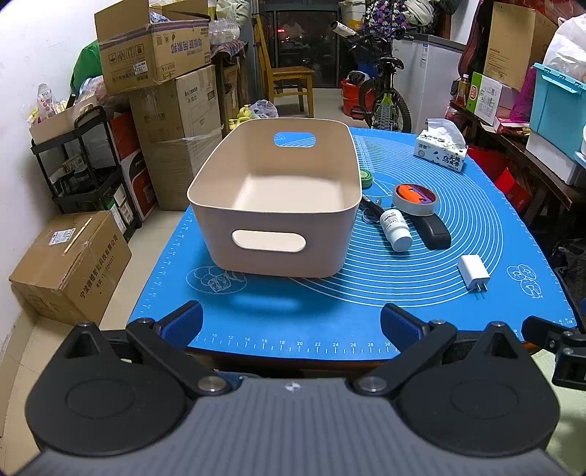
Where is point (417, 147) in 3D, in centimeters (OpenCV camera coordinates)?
(31.6, -23.4, 62.5)

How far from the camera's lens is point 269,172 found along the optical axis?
0.55 meters

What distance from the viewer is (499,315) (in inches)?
11.57

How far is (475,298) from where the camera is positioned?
32.0 centimetres

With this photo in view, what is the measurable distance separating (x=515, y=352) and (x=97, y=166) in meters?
1.36

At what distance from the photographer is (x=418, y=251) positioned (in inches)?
15.49

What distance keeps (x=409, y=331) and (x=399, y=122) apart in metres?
1.79

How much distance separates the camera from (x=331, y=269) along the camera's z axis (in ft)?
1.11

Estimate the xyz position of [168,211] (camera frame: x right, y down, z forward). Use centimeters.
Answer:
(-63.2, -14.0, 127.1)

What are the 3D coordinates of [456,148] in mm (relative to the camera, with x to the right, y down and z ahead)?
(404, -224, 568)

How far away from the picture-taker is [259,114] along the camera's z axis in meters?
1.88

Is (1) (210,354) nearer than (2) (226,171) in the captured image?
Yes

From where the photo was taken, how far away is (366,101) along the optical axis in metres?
1.81

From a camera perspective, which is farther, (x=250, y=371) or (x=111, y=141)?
(x=111, y=141)

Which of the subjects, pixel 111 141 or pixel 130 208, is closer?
pixel 111 141

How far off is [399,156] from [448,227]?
0.902 feet

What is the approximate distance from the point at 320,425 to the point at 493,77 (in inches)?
58.62

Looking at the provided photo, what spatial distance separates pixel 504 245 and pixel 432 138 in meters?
0.34

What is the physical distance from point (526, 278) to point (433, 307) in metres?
0.21

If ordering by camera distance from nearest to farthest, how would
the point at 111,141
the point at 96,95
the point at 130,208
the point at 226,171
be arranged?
1. the point at 226,171
2. the point at 96,95
3. the point at 111,141
4. the point at 130,208

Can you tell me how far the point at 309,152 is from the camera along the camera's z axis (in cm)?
52.7

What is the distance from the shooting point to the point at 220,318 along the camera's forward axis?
316 mm

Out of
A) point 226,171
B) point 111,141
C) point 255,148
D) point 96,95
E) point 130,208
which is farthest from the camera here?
point 130,208
